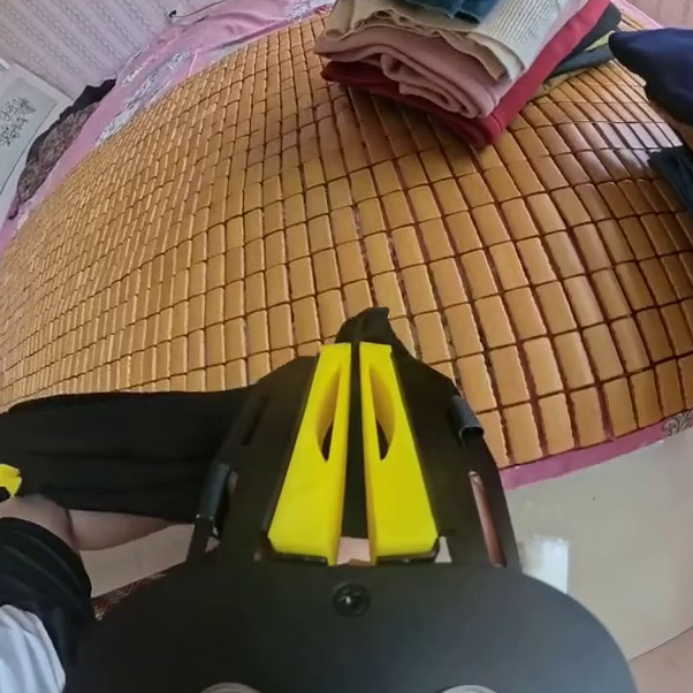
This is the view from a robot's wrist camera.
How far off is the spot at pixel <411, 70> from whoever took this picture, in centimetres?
17.4 centimetres
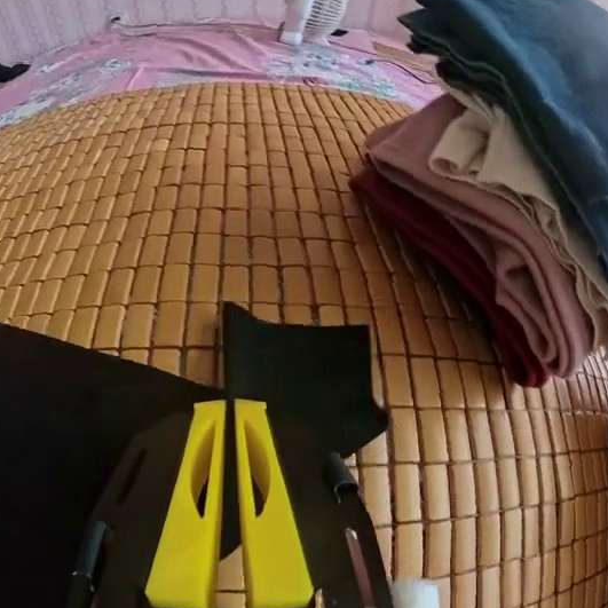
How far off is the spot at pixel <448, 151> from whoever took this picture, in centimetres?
18.9 centimetres
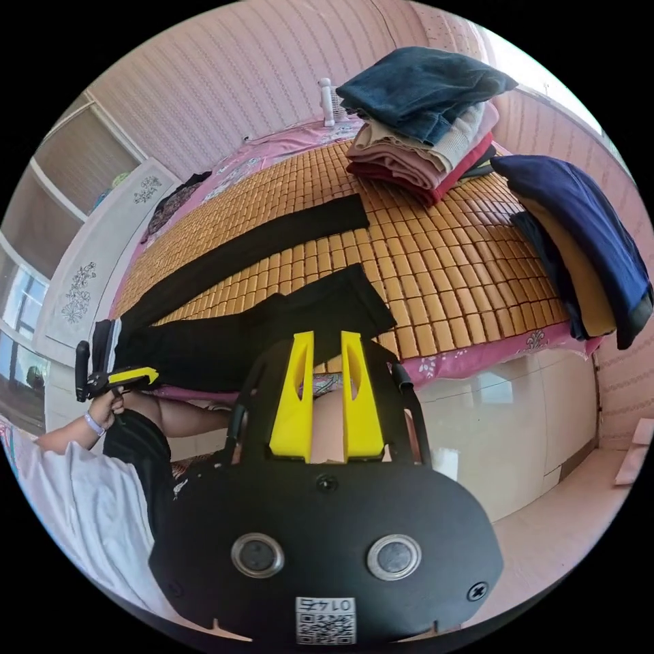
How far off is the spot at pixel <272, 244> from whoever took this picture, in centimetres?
31.2 centimetres
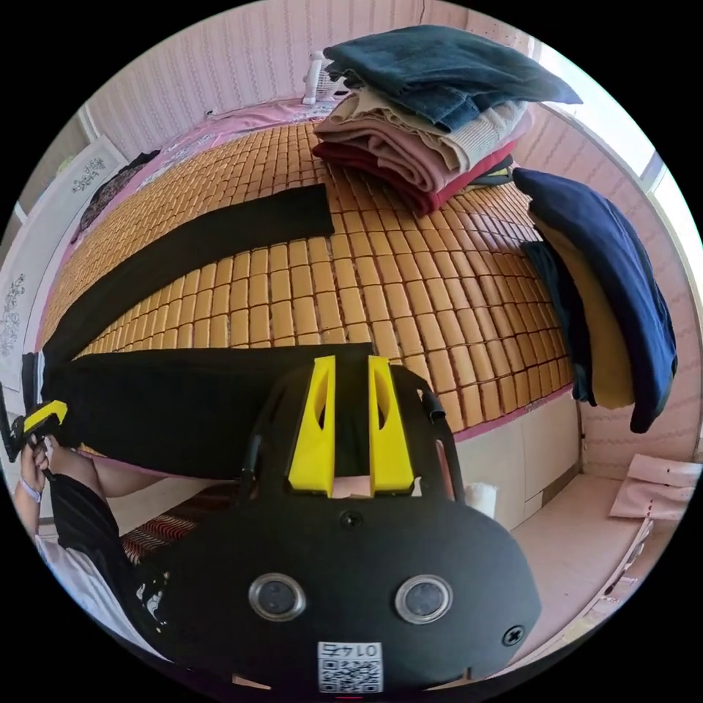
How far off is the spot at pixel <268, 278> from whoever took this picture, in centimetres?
18.1 centimetres
